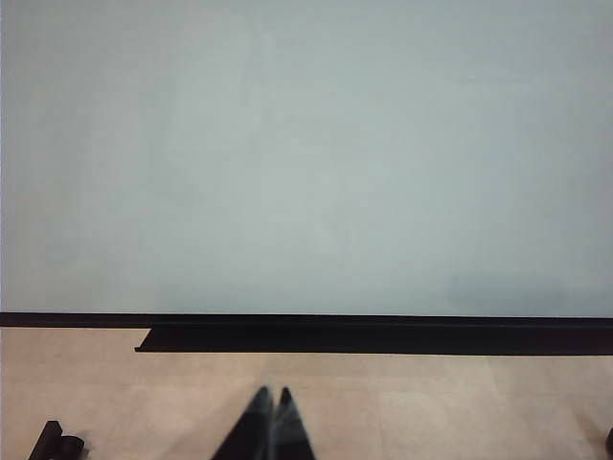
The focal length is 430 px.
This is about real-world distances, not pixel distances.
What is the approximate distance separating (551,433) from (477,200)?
23.2 cm

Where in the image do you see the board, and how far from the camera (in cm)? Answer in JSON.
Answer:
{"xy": [307, 152], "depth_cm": 44.7}

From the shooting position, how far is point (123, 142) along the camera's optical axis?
44.7 centimetres

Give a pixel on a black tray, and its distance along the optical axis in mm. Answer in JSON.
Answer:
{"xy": [374, 337], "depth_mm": 505}

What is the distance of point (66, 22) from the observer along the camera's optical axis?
391mm

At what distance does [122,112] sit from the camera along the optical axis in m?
0.432

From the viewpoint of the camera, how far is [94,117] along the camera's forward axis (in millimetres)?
435

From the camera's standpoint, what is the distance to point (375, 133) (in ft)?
1.430

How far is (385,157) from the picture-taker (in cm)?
44.9

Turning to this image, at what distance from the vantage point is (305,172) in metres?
0.458

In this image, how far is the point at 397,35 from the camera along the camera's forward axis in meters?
0.390

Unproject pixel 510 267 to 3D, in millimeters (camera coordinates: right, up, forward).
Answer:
(229, -43, 513)

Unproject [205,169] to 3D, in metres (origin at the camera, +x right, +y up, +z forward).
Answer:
(-0.115, 0.066, 0.460)

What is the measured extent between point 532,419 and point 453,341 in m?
0.112

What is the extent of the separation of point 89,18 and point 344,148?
260mm

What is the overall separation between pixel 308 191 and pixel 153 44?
20.2 centimetres
